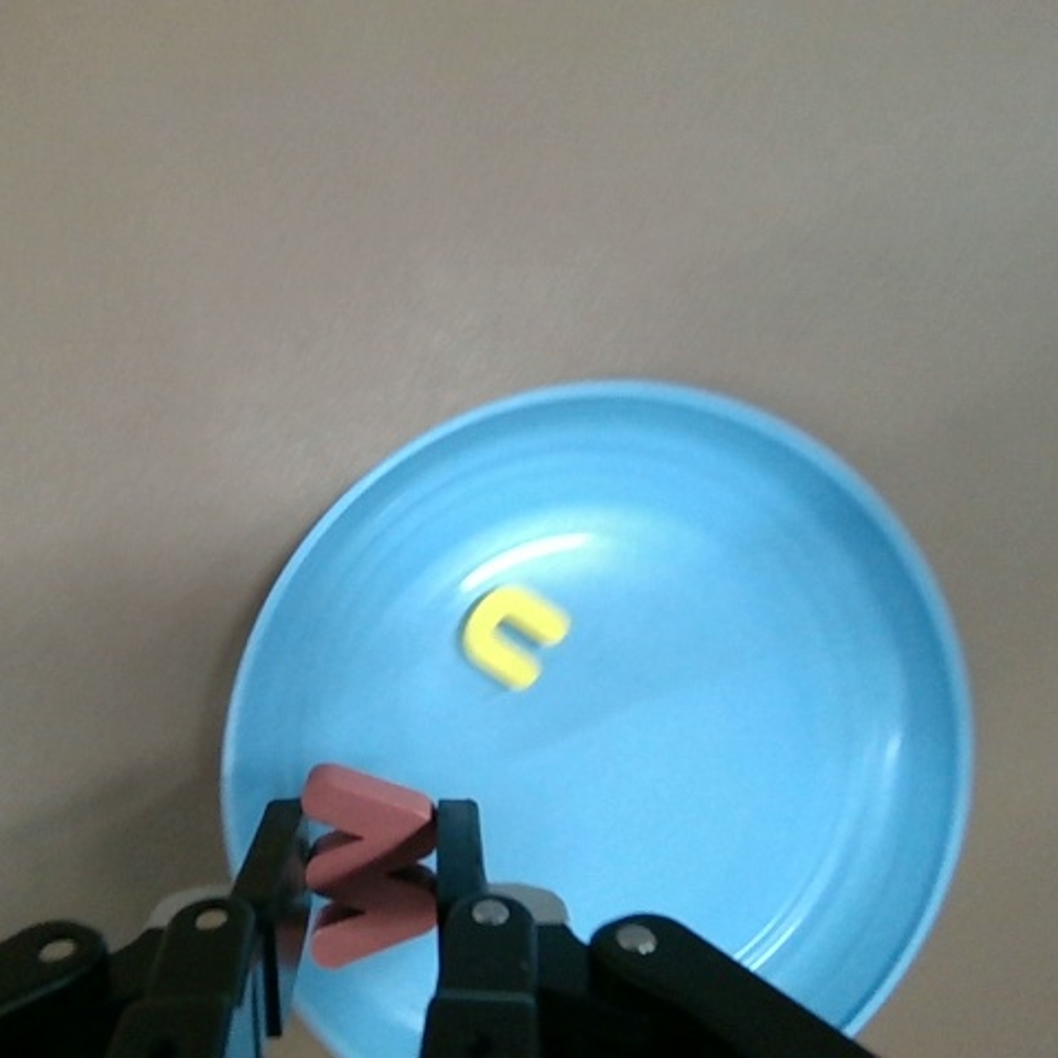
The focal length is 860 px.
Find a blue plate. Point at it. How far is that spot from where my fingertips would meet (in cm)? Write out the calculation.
Where the fingertips would meet: pixel (371, 843), depth ≈ 16.4 cm
Blue plate: pixel (735, 759), depth ≈ 24.1 cm
Ahead = object depth - fingertip depth = 24.1 - 16.4 = 7.7 cm
Right of the fingertips ≈ 9.8 cm
Down from the fingertips ≈ 0.5 cm
Distance = √(ahead² + right² + down²) = √(7.7² + 9.8² + 0.5²) = 12.5 cm
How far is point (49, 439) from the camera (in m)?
0.22
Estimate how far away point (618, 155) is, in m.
0.24
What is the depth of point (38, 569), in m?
0.22
